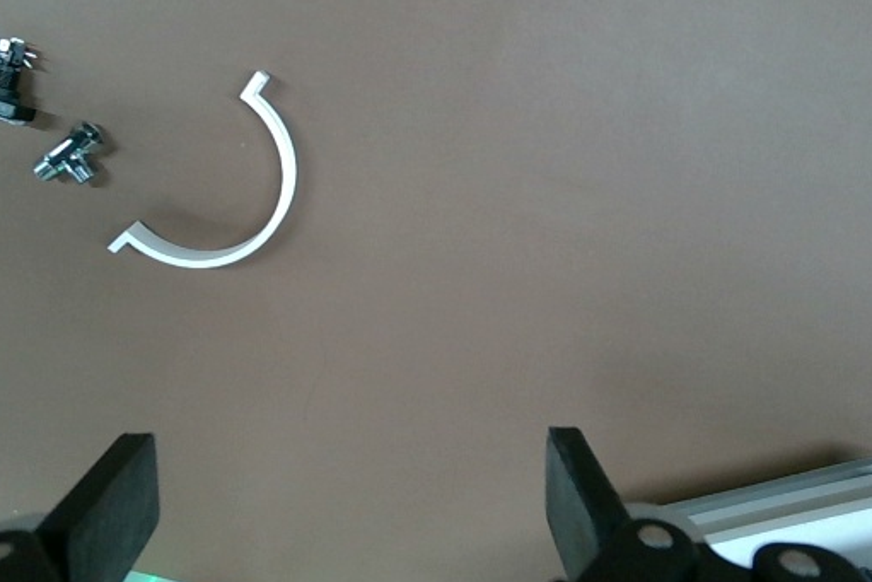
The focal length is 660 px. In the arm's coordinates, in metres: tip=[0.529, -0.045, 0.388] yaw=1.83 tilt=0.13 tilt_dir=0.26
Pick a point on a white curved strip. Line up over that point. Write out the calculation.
White curved strip: at (154, 246)
Where the gripper would land: (383, 168)
Gap right in the image ≈ -0.191 m
Gap up in the image ≈ -0.059 m
Image right, in the arm's axes = (cos(yaw), sin(yaw)) = (cos(1.83), sin(1.83)) = (-0.256, 0.967)
Image up, in the arm's axes = (-sin(yaw), cos(yaw)) = (-0.967, -0.256)
Move = gap right · image right + gap up · image up = -0.191 · (-0.256, 0.967) + (-0.059) · (-0.967, -0.256) = (0.106, -0.170) m
Goal = tip + move = (0.529, -0.045) + (0.106, -0.170) = (0.635, -0.215) m
Length of the move = √(0.106² + (-0.170)²) = 0.200 m
Lined up before the move (within 0.02 m)? 0.200 ≥ 0.02, so no
